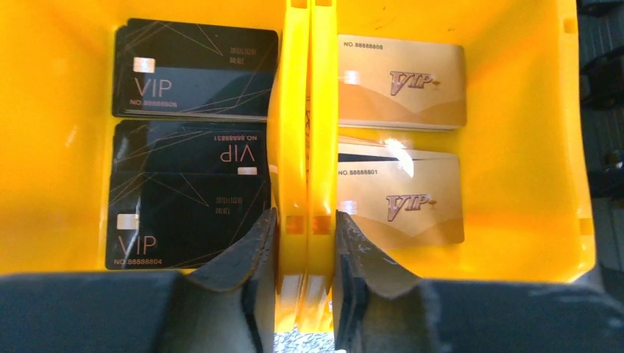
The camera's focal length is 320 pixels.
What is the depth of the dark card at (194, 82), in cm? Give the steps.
Real size ~ 5.6 cm
Edges: (193, 116), (198, 24)
Size in pixels = sqrt((198 - 193)**2 + (116 - 24)**2) = 92 px
Distance from the camera = focal length * real size / size in pixels = 320 * 5.6 / 92 = 19.5 cm
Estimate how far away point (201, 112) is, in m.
0.182
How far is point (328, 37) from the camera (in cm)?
12.2
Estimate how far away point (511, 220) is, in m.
0.167
